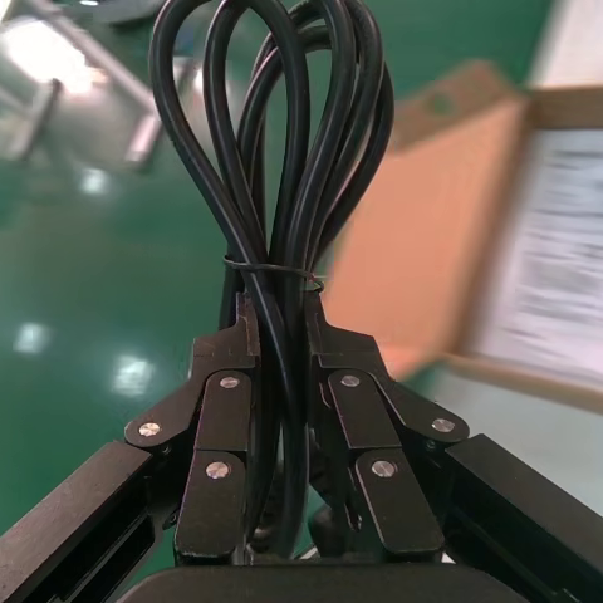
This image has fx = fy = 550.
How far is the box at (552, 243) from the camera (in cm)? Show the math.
Physical span ≈ 24.6 cm
Opposite edges: (544, 396), (561, 89)
Span in pixels = sqrt((561 - 544)^2 + (396 - 89)^2) = 307 px
Distance from the camera = focal length * physical span / span in pixels = 550 * 24.6 / 307 = 44.1 cm
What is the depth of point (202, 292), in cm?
176.1
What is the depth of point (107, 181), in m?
2.226
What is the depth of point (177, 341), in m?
1.735
